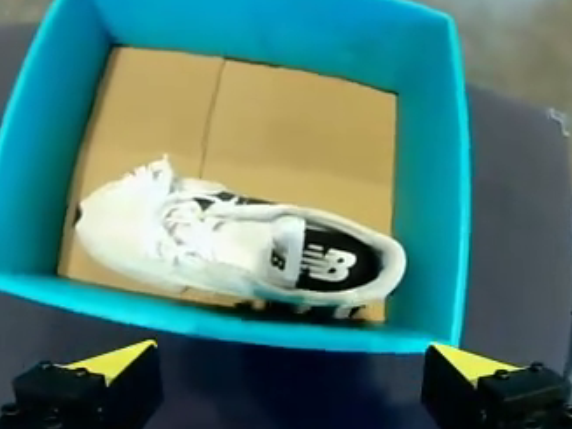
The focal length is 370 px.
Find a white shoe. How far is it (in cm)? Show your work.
Pixel: (235, 249)
Endpoints: (222, 296), (255, 198)
Size in the image = √((255 − 222)² + (296 − 198)²) = 103 px
Real size ≈ 8.0 cm
Distance = focal length × real size / size in the image = 370 × 8.0 / 103 = 28.7 cm
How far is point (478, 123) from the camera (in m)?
0.444
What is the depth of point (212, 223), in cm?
27.2
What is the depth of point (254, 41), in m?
0.363
